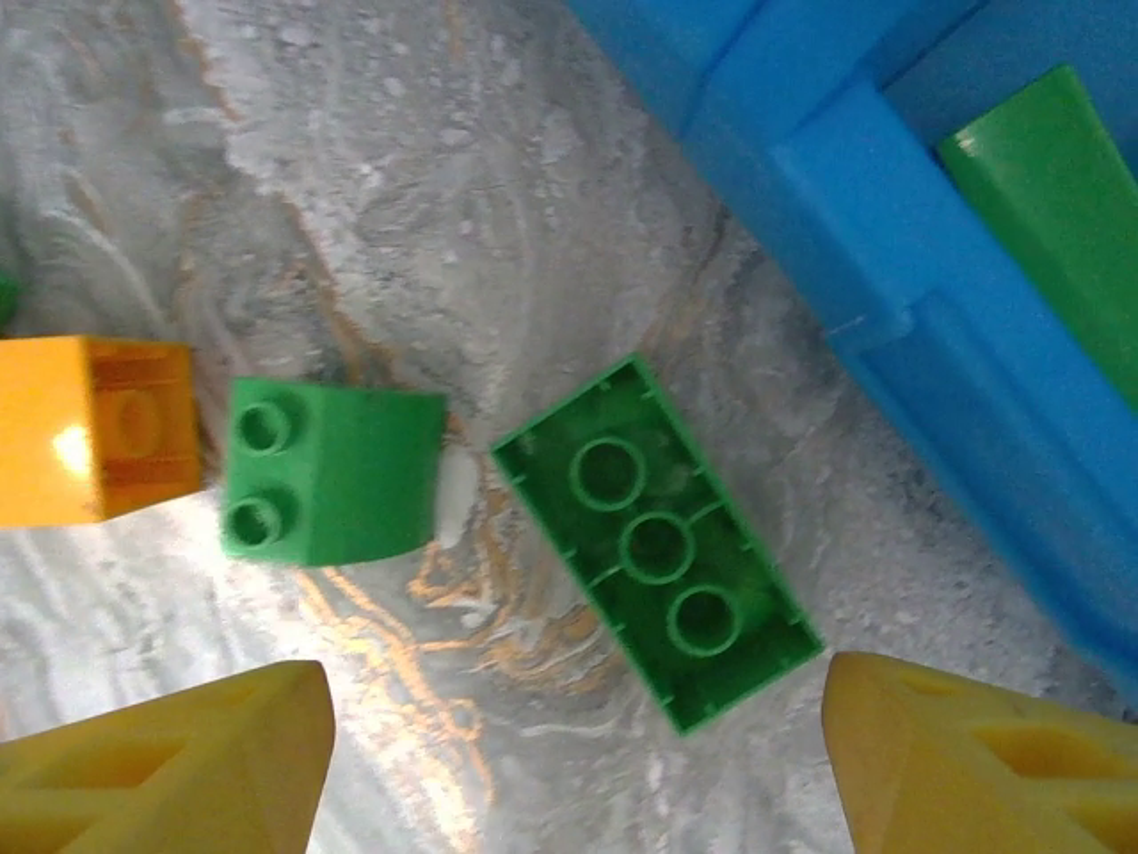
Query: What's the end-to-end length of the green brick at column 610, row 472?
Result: 6.2 centimeters.
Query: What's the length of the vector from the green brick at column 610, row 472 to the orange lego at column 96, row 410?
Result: 9.1 centimeters.
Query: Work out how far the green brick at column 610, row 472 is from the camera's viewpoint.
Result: 12.8 centimeters.
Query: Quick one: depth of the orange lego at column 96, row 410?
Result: 12.0 centimeters.
